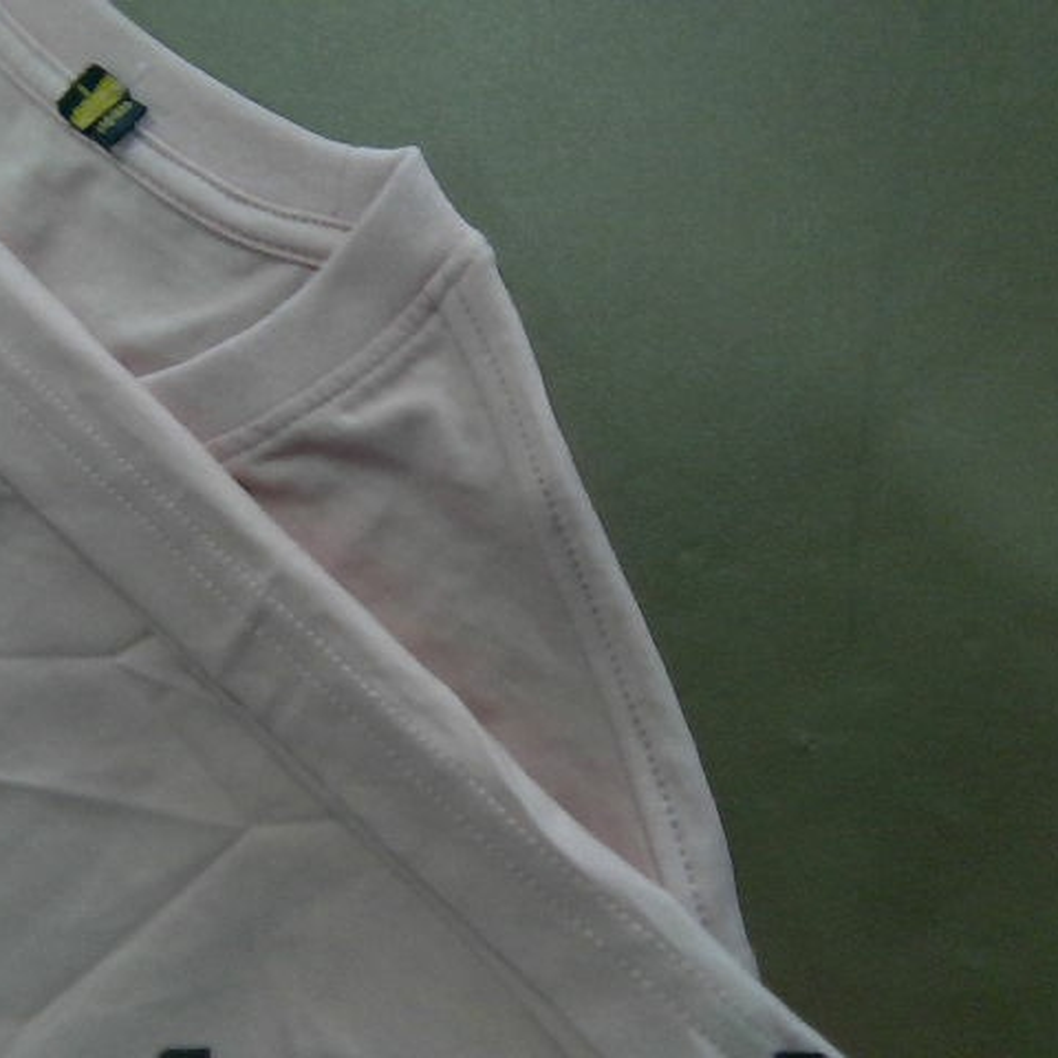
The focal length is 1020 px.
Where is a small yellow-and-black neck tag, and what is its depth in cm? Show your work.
Location: (95, 104)
Endpoints: (81, 134), (120, 83)
Size in the image = sqrt((120 - 81)**2 + (134 - 83)**2) = 64 px
True size ~ 1.3 cm
Distance = focal length * true size / size in the image = 1020 * 1.3 / 64 = 20.7 cm
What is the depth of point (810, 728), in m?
0.166
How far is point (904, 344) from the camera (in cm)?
16.6
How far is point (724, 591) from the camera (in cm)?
17.1
